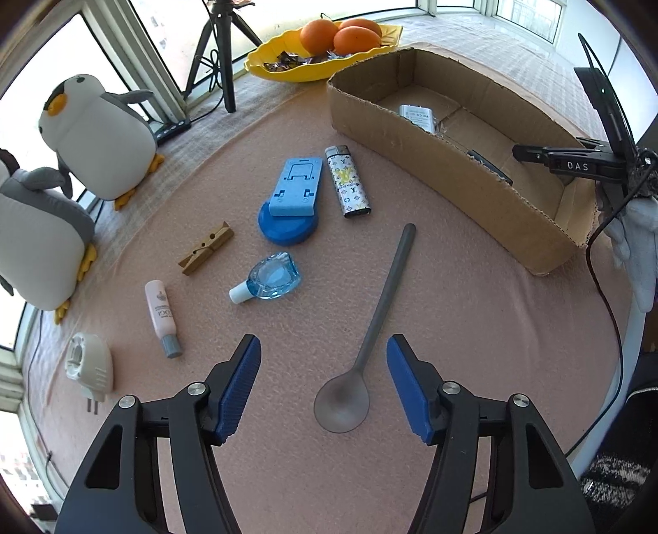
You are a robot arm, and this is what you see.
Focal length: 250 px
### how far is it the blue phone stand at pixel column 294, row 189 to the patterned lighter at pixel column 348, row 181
I'd say 1.8 inches.

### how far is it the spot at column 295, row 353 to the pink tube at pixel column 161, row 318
I'd say 4.6 inches.

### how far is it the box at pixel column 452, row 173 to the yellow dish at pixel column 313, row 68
I'd say 8.5 inches.

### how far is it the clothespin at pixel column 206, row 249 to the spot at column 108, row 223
I'd say 8.8 inches.

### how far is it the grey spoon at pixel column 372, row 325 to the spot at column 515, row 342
I'd say 4.7 inches.

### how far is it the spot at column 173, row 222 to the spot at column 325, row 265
I'd say 6.8 inches.

